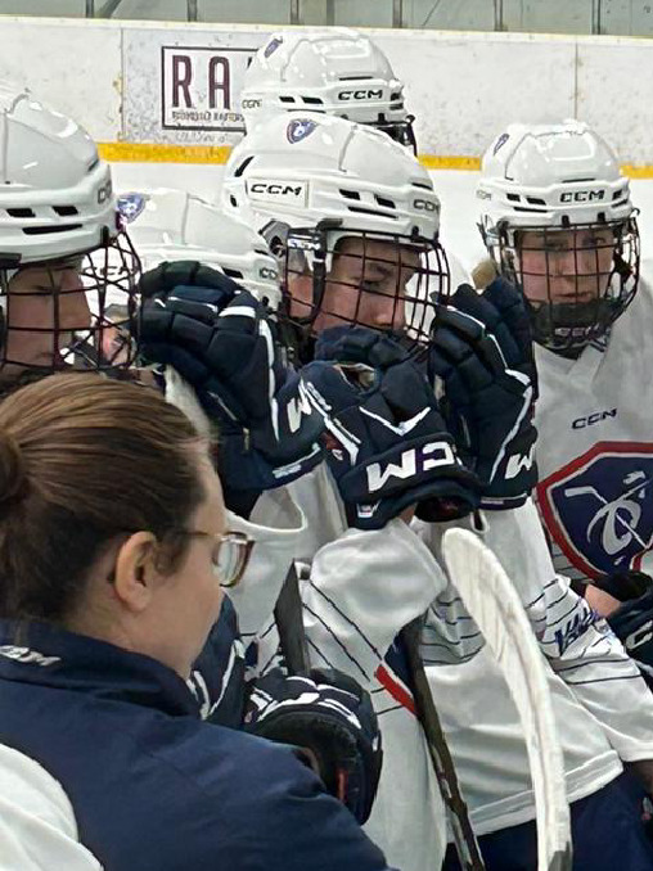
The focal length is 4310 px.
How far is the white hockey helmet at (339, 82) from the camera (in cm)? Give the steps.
Opposite edges: (239, 95), (414, 117)
Real span ≈ 23.0 cm
Span in pixels = √((414 - 239)² + (117 - 95)²) = 176 px
Depth = focal length × real span / span in pixels = 4310 × 23.0 / 176 = 563.2 cm
